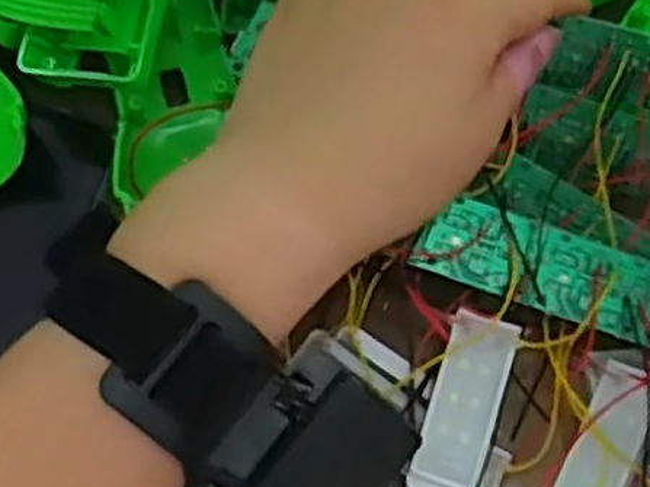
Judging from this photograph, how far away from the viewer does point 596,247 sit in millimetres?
296

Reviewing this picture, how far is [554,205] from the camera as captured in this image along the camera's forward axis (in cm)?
30.6

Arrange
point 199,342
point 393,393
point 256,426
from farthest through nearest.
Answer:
point 393,393 → point 256,426 → point 199,342

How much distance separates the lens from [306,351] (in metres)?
0.30

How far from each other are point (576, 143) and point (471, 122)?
0.198ft

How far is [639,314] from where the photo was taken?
293 millimetres

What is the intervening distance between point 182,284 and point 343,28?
0.278 ft

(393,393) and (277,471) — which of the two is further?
(393,393)

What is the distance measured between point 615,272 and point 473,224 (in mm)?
46

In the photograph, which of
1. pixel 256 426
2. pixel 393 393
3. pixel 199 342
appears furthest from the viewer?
pixel 393 393

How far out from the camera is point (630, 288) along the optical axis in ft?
0.97

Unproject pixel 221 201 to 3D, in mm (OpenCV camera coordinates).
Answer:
(-26, -11, 249)

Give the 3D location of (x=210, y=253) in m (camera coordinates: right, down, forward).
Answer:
(-0.028, 0.002, 0.243)

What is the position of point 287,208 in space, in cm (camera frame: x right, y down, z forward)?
(-1.0, -0.9, 25.0)

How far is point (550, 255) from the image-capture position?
296 millimetres

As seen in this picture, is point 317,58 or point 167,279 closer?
point 167,279

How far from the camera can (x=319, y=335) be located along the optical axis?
11.66 inches

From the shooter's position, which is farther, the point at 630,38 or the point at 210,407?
the point at 630,38

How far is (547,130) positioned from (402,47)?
8.4cm

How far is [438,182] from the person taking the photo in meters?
0.27

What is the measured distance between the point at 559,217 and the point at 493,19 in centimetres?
7.0

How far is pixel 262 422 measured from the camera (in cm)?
25.8

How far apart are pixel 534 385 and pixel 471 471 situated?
0.145 ft
